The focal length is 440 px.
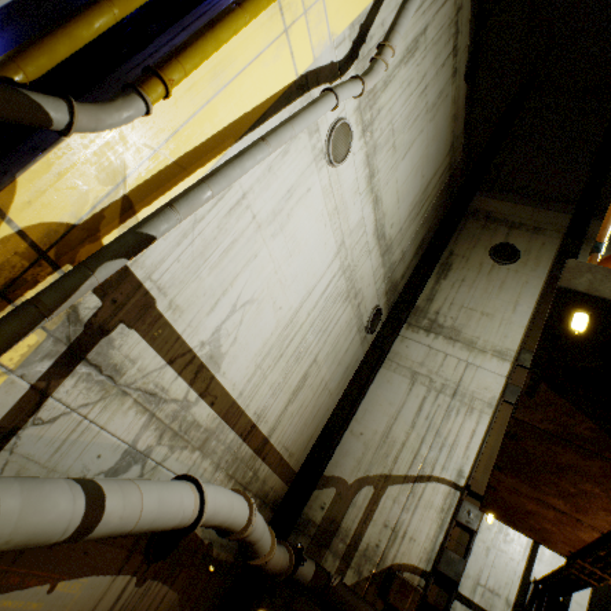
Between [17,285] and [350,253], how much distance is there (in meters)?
6.66

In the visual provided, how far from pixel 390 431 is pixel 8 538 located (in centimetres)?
925

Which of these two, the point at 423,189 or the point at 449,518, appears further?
the point at 423,189

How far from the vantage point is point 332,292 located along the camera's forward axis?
923 centimetres

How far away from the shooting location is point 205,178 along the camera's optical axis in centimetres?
455

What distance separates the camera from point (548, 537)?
6503 mm

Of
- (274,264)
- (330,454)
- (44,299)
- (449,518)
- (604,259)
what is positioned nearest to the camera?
(604,259)

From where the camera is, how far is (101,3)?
11.4 feet

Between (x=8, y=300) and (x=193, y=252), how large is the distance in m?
2.15

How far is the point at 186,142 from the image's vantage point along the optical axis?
4694 millimetres

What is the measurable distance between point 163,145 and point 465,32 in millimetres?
9771

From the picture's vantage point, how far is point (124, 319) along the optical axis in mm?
4866

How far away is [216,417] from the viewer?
7.16 meters

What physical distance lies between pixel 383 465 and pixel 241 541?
16.1 feet

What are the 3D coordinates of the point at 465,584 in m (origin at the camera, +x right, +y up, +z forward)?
(3.13, -5.44, 9.38)

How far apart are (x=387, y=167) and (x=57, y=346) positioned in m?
7.49

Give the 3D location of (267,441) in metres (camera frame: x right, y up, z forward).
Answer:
(-0.78, -2.66, 9.03)

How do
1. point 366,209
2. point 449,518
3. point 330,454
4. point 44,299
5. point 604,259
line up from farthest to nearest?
point 330,454 → point 449,518 → point 366,209 → point 44,299 → point 604,259

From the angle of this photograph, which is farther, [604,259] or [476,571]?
[476,571]

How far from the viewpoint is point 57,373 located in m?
4.39

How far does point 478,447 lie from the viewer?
10.7 meters

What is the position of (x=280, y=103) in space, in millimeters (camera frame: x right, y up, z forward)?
(-354, 2762, 5777)
